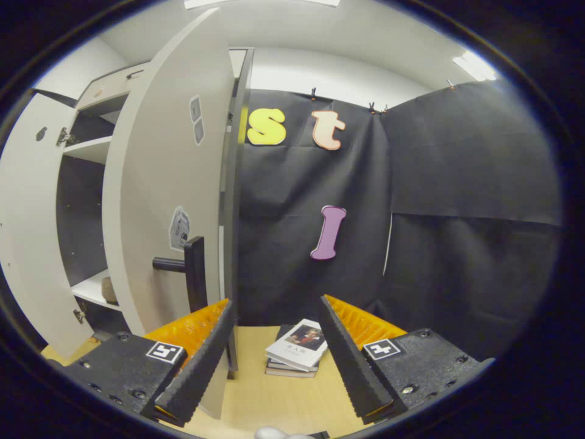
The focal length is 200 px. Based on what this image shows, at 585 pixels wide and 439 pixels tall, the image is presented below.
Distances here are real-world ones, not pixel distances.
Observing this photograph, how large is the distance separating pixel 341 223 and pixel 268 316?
2.222 ft

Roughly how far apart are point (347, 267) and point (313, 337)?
48.0cm

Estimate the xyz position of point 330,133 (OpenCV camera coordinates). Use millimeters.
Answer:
(213, -512, 930)

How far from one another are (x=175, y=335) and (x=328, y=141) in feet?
3.40

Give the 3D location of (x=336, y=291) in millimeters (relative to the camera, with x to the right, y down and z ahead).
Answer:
(252, 450, 997)

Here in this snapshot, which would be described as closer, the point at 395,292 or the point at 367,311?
the point at 395,292

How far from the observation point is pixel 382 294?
101.8 cm

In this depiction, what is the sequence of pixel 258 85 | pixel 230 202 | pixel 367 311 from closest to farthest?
1. pixel 230 202
2. pixel 258 85
3. pixel 367 311

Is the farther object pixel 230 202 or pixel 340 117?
pixel 340 117

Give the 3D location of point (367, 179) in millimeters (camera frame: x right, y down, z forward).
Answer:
(407, -243, 980)

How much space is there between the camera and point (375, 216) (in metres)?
0.99

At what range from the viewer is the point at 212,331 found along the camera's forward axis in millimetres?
93

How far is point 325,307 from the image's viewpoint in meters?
0.13

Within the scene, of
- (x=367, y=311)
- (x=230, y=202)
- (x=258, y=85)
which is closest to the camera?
(x=230, y=202)

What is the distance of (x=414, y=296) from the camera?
79.0 centimetres

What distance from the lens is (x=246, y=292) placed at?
2.899ft

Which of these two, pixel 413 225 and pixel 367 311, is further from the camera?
pixel 367 311

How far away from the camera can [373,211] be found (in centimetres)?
98.9

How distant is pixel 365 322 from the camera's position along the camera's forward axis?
10.1 centimetres

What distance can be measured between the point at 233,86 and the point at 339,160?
0.77 m

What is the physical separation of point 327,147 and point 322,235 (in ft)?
1.66

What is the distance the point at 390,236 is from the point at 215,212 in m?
1.00

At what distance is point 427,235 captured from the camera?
2.528 ft
